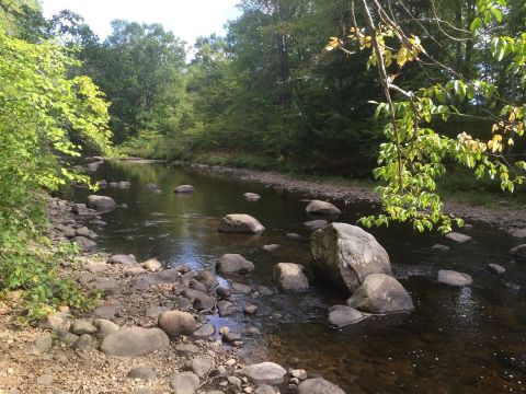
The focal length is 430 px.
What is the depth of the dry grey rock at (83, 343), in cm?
591.0
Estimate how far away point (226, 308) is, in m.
7.799
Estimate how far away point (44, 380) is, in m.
4.934
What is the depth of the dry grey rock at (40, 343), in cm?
561.7
